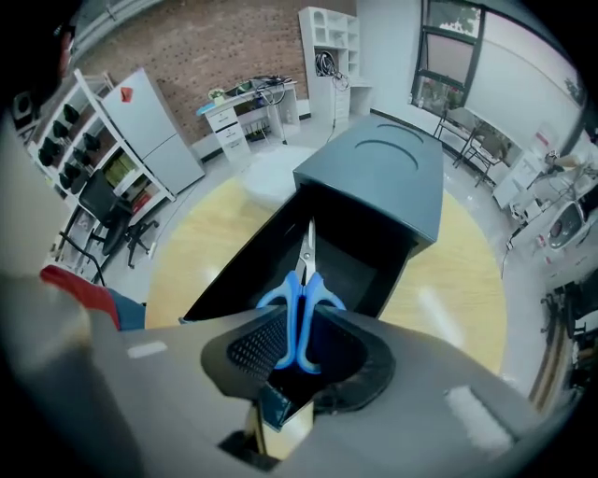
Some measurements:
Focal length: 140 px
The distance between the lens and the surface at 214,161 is 172 centimeters.
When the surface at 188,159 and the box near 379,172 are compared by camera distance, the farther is the surface at 188,159.
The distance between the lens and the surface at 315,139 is 162 centimeters.
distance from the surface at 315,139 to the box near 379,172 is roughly 191 centimeters
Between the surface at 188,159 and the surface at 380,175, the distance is 198 centimeters.
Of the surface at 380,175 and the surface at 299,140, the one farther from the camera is the surface at 299,140.
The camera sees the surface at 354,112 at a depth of 204 centimeters.
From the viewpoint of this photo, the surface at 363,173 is 13 centimeters away.
